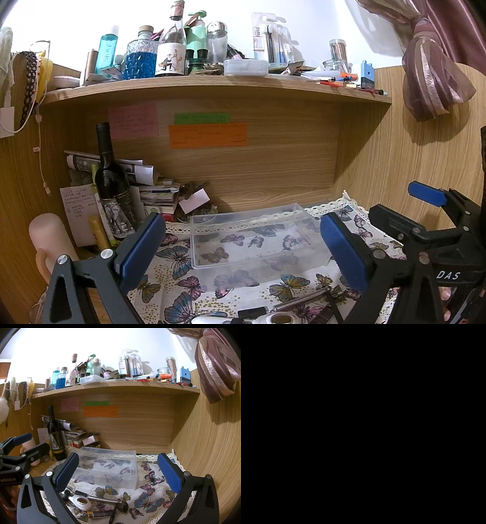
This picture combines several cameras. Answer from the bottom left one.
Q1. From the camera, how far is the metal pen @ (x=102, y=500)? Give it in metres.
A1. 0.223 m

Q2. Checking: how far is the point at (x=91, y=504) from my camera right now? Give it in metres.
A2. 0.201 m

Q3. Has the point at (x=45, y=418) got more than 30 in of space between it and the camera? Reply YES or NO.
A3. NO

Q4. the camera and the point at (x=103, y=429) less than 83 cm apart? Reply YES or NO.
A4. YES

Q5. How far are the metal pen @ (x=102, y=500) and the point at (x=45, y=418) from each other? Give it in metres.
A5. 0.498 m

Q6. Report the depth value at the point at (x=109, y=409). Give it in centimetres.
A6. 49.3 cm

